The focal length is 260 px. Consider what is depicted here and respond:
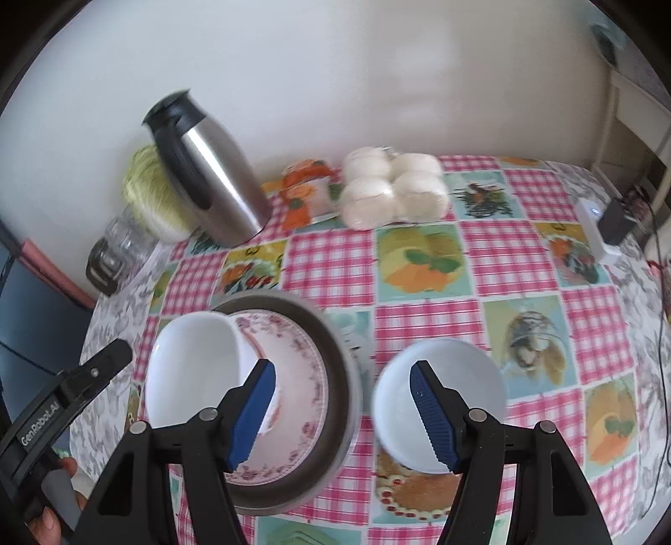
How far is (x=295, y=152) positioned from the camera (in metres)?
0.46

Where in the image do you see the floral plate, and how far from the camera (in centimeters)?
(302, 377), 24.3 centimeters

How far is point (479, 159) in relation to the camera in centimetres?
38.2

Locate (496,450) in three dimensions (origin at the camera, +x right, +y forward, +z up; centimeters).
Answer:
(4.5, 5.4, -4.4)

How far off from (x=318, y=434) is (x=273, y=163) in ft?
1.66

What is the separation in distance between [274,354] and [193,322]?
0.334ft

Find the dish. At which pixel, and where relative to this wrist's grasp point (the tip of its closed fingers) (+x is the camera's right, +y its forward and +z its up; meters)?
(335, 369), offset (-0.005, 0.087, -0.027)

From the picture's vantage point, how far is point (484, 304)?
0.867 feet

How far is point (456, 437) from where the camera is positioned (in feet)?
0.21

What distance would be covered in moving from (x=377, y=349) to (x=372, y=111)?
1.338 feet

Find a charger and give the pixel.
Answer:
(604, 226)

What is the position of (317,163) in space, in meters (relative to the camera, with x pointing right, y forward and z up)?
(-0.040, 0.408, 0.231)

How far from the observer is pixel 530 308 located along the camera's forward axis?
24.5 cm

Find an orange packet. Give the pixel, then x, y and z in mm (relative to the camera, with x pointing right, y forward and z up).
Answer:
[302,193], at (-57, 365, 154)

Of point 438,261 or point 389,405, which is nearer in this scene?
point 389,405

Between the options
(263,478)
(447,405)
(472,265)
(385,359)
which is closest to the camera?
(447,405)

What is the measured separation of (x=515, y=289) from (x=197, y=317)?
0.34 metres

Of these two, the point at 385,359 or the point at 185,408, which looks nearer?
the point at 185,408

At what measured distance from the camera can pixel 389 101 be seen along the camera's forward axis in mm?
358

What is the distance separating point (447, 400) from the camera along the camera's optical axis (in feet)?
0.26

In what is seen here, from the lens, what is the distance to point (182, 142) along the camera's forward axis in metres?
0.25
